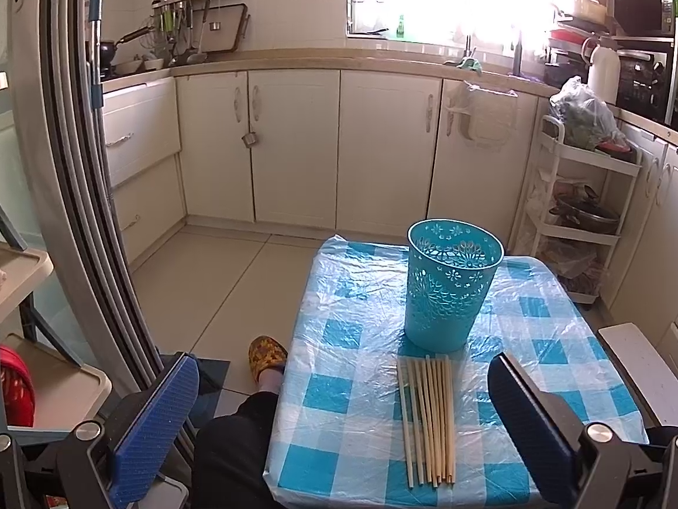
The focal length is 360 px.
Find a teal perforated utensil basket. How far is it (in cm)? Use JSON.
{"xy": [452, 273], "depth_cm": 41.4}
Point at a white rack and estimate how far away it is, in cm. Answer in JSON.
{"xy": [553, 144], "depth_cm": 98.0}
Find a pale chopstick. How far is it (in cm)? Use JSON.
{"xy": [400, 369], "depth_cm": 46.6}
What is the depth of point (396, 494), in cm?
31.0
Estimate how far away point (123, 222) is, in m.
1.18
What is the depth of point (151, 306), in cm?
117.4
